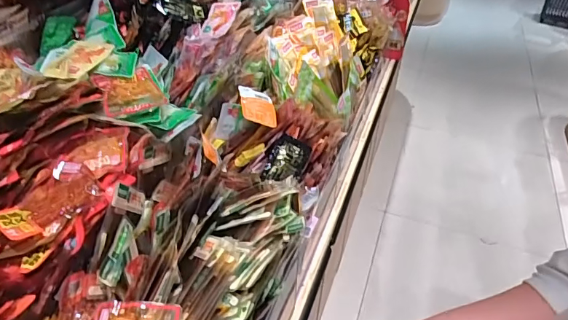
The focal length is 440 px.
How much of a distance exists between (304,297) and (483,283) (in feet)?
4.725

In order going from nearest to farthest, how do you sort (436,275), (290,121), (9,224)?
(9,224), (290,121), (436,275)

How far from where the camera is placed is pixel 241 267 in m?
0.577

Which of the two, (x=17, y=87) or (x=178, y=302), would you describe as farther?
(x=17, y=87)

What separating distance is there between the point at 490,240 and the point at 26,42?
2.035 m

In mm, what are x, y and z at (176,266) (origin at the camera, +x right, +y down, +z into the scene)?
(-141, 139, 576)

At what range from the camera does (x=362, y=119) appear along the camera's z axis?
1537mm

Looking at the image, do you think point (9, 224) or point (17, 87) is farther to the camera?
point (17, 87)

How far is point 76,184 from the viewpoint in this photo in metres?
0.574

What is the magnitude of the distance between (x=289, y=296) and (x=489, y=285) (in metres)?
1.497

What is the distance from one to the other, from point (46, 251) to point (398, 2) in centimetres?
157.3

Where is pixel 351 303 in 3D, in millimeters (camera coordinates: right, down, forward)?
(283, 603, 1845)

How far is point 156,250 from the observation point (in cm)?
62.3

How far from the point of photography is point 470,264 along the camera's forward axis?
80.97 inches

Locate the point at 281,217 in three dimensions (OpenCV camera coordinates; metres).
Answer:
(-0.004, 0.090, 0.689)

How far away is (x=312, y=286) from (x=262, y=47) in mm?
539

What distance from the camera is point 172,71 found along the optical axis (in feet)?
2.690

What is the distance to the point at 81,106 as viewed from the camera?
2.300 feet

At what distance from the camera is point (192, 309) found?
0.551 meters

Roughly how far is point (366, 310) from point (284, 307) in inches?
43.20

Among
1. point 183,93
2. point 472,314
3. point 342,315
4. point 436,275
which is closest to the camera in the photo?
point 472,314

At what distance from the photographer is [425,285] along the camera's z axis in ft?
6.452

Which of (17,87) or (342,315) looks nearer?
(17,87)
